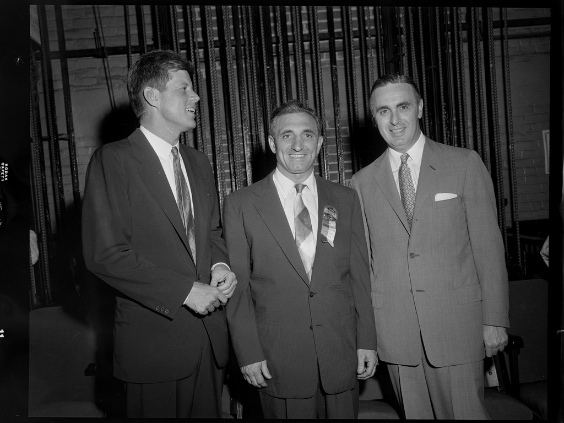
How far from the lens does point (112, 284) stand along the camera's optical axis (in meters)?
1.69

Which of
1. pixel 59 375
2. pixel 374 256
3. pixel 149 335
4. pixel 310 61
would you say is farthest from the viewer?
pixel 310 61

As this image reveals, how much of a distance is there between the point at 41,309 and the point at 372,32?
3525mm

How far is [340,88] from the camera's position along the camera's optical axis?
4164mm

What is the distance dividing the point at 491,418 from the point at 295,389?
1.04 m

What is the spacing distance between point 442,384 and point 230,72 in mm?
2172

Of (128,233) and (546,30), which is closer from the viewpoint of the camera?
(128,233)

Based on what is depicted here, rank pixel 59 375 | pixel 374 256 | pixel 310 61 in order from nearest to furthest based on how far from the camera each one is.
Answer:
pixel 374 256 < pixel 59 375 < pixel 310 61

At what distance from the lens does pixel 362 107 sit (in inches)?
156

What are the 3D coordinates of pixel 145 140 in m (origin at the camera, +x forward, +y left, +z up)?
(1.84, 0.56, 0.29)

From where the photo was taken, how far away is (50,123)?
3330 millimetres

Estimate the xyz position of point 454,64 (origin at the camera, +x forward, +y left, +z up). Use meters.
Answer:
(3.47, -1.32, 1.12)

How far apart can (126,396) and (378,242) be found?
1226 mm

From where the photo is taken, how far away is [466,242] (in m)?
2.00

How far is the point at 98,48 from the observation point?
3946mm

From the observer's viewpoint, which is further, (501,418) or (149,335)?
(501,418)

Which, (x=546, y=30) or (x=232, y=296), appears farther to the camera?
(x=546, y=30)

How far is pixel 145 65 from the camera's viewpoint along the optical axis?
1.89 meters

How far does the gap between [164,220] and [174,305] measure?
1.08ft

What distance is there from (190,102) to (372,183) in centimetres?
90

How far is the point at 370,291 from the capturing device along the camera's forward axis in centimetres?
203

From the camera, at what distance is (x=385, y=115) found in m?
2.13

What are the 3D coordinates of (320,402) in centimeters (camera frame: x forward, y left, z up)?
(190, -16, -80)
